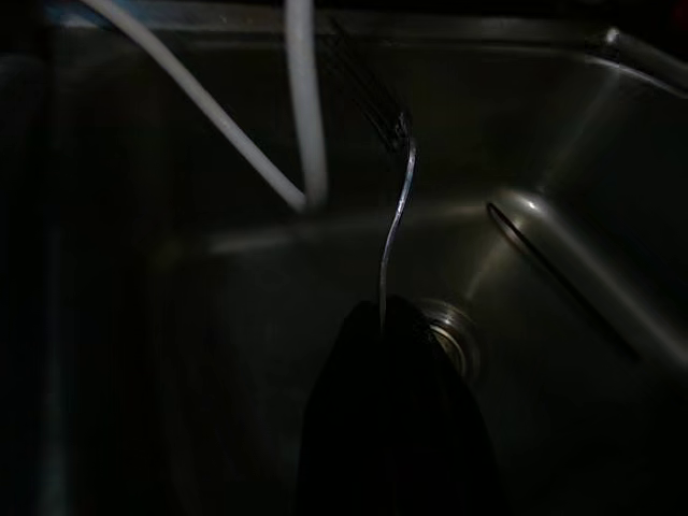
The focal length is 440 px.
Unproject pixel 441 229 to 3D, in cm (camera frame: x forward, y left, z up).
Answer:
(49.4, -10.8, 3.0)

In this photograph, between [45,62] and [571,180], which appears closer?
[45,62]

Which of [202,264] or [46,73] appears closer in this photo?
[46,73]

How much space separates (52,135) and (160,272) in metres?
0.166

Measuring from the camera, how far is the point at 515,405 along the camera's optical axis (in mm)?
371

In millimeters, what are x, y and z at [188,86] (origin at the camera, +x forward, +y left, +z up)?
(267, 96, 104)

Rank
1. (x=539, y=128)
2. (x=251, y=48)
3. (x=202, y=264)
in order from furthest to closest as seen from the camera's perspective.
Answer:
1. (x=539, y=128)
2. (x=202, y=264)
3. (x=251, y=48)

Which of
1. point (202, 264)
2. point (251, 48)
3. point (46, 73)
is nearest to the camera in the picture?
point (46, 73)

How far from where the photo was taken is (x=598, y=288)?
457mm

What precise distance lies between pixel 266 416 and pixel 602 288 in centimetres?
36.5

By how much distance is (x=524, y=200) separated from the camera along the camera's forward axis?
516 millimetres

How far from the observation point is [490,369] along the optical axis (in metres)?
0.391

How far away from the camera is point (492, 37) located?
15.59 inches

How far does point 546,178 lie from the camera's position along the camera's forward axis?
19.77 inches

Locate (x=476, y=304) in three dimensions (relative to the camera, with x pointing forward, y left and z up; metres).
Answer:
(0.435, -0.131, -0.049)

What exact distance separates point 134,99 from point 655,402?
0.494 m

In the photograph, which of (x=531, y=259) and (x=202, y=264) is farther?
(x=531, y=259)

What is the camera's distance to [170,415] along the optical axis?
289 mm

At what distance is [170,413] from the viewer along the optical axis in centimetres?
29.0

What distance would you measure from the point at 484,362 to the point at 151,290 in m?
0.292

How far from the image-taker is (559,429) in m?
0.363

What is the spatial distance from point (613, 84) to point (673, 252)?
0.576 feet

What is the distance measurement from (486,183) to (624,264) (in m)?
0.169
